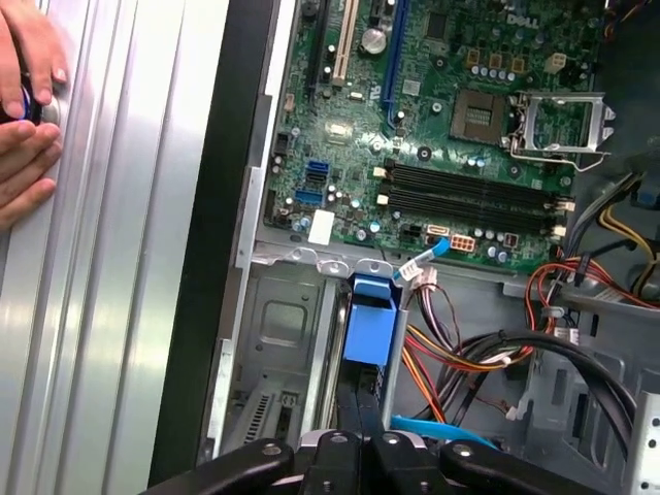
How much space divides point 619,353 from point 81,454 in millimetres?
420

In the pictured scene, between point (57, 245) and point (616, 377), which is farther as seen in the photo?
point (57, 245)

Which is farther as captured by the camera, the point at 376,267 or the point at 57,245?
the point at 57,245

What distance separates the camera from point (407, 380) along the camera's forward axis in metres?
0.344

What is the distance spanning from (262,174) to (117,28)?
0.272 metres

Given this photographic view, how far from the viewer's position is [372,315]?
190mm

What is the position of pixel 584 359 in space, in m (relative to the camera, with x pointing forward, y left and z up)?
(0.250, -0.157, -0.066)

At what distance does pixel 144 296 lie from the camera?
0.346 meters

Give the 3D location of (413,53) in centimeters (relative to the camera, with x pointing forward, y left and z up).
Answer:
(32.8, -6.7, 16.2)

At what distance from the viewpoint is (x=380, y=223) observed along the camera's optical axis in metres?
0.328

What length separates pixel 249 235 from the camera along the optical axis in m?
0.178

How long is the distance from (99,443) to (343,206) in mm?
292

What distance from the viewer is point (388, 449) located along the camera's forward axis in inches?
3.98

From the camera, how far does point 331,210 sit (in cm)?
32.7

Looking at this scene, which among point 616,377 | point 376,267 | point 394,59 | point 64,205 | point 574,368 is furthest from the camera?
point 64,205

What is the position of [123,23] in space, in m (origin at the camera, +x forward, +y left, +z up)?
(0.342, 0.176, 0.195)

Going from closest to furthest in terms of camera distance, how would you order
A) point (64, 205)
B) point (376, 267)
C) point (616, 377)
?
point (376, 267) → point (616, 377) → point (64, 205)

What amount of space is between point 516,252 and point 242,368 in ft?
0.806

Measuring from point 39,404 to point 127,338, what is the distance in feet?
0.309

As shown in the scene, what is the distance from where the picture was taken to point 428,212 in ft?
1.068

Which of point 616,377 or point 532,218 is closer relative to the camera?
point 616,377

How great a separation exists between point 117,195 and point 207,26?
16.3 centimetres

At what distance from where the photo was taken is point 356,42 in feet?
1.068
